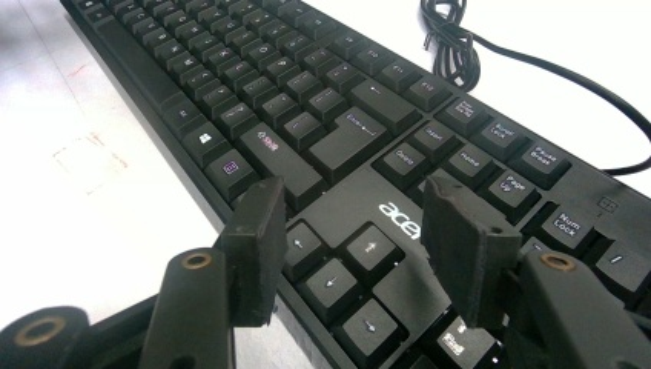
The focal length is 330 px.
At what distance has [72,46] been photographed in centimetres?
24.9

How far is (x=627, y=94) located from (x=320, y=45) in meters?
0.18

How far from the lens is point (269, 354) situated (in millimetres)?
122

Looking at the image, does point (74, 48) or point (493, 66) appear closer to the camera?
point (493, 66)

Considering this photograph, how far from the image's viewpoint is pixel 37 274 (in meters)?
0.14

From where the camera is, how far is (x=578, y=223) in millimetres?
119

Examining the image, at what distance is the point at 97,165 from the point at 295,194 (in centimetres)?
12.1

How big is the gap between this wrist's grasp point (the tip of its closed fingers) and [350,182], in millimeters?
30

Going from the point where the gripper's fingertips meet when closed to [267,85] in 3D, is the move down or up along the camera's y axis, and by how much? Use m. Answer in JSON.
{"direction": "up", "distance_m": 0.058}

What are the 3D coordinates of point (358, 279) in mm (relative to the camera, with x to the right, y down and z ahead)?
(12, 34, 119)

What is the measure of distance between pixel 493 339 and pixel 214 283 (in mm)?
88

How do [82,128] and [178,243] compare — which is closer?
[178,243]

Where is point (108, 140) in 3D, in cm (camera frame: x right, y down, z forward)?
(-12.4, -2.5, 19.0)

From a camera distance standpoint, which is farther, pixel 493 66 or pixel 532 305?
pixel 493 66

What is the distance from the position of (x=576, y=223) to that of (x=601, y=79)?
0.437 ft

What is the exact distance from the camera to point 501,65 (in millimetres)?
208

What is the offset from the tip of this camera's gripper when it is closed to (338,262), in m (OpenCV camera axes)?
(-0.004, 0.021, 0.007)

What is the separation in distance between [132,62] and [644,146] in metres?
0.28

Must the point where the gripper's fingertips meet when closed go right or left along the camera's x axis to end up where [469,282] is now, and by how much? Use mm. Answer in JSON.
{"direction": "right", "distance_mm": 23}

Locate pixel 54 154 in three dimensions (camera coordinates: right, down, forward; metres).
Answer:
(-0.152, -0.017, 0.186)

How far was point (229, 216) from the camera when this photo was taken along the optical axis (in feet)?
0.45

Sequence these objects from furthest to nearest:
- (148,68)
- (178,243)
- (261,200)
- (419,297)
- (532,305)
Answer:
1. (148,68)
2. (178,243)
3. (419,297)
4. (261,200)
5. (532,305)

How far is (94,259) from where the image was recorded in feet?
0.49

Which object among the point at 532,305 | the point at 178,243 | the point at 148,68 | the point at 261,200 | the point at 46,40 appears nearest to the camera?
the point at 532,305

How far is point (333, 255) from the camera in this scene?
124 millimetres

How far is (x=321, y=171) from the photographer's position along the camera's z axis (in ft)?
0.48
